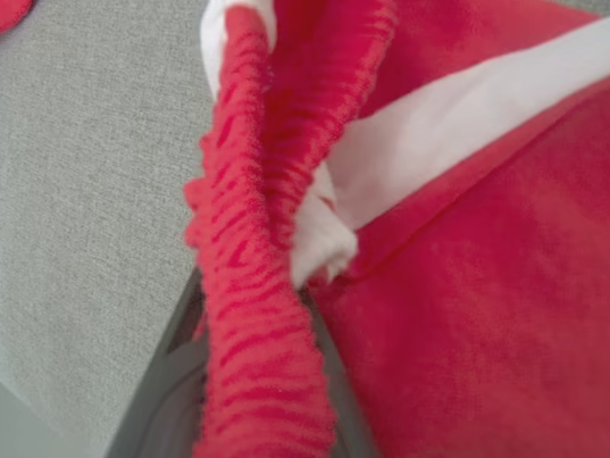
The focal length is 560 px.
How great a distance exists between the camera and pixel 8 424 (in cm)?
90.9

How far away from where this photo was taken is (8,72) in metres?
0.318

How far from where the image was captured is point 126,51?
24.5 cm

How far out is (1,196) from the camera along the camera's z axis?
1.045 ft

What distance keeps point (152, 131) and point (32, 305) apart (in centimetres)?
13.8

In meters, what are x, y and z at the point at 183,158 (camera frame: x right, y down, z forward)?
(-0.049, -0.028, 0.218)

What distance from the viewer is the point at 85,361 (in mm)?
269

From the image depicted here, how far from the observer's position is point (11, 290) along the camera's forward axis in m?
0.315

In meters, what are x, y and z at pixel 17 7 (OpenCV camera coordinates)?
(-0.161, -0.124, 0.295)

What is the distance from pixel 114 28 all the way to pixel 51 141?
7.1 centimetres

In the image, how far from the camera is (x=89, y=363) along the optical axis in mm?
266

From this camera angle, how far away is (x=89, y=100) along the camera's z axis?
0.859 feet

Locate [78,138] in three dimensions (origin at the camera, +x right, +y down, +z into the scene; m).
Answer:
(-0.112, -0.045, 0.267)

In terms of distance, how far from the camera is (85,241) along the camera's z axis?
263 millimetres
